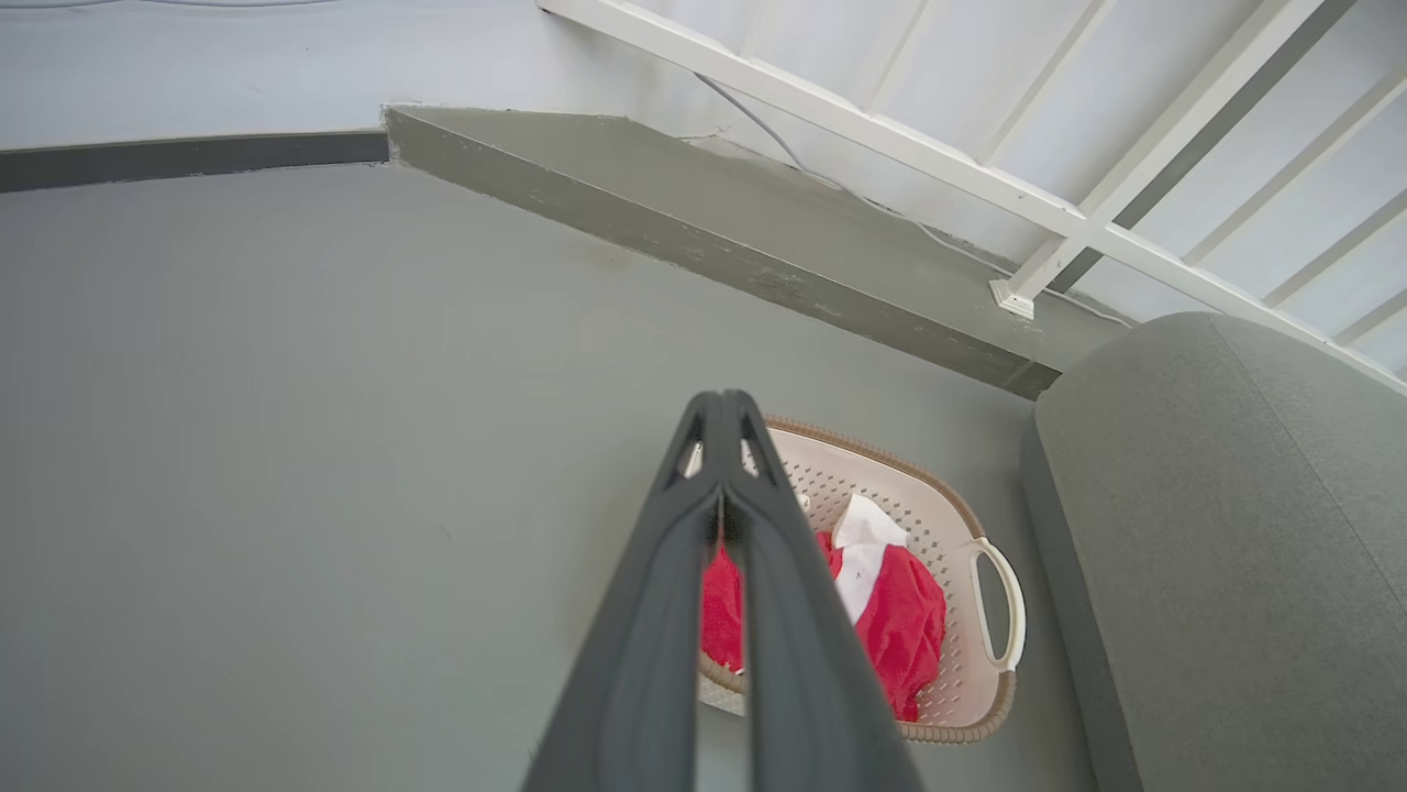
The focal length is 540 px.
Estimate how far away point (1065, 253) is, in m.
0.826
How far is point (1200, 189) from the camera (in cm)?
89.2
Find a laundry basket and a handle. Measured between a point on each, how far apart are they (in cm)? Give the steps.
Laundry basket: at (838, 469), depth ≈ 50.5 cm
Handle: at (979, 546), depth ≈ 45.5 cm
Offset in the image plane ≈ 12.5 cm
Depth offset = 50.5 − 45.5 = 5.0 cm
Distance = √(offset in the image plane² + depth offset²) = √(12.5² + 5.0²) = 13.5 cm
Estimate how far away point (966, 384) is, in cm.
84.0
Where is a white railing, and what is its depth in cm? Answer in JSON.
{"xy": [1082, 221], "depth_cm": 78.9}
